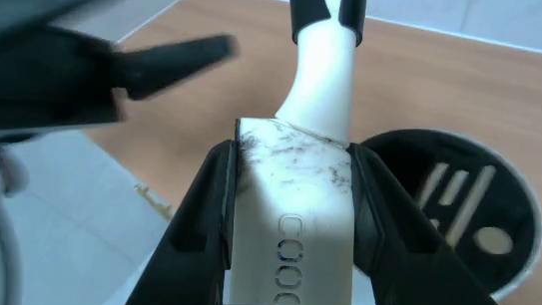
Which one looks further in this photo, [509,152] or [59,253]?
[59,253]

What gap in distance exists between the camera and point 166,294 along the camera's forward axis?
2.79 inches

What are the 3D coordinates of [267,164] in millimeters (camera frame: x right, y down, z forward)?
(-2, 5, 132)

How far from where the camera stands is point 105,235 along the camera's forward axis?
1172 millimetres

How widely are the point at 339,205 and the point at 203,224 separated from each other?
5.5 cm

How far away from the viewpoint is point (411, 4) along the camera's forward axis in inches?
26.34

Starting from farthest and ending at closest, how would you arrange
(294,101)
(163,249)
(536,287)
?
1. (536,287)
2. (294,101)
3. (163,249)

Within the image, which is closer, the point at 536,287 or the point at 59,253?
the point at 536,287

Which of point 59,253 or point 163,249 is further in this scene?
point 59,253

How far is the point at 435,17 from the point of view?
2.150ft

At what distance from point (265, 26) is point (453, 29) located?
1.519 feet

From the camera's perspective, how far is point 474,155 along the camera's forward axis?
25.4 centimetres

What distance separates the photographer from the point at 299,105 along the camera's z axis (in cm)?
14.2

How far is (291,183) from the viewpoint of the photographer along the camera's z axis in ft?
0.42

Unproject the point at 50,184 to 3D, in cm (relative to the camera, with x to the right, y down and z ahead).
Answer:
(-66.0, 9.7, 96.1)

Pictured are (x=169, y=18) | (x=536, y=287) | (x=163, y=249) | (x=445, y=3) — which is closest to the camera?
(x=163, y=249)

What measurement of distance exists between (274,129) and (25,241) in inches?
45.17

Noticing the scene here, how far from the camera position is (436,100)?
0.59 m

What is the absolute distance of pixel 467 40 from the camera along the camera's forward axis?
650 mm

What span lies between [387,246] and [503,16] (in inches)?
26.49

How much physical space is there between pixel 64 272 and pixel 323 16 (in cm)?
130.2

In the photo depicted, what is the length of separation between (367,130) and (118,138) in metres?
0.52

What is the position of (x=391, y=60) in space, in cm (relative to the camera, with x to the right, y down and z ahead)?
(25.3, -19.4, 69.2)
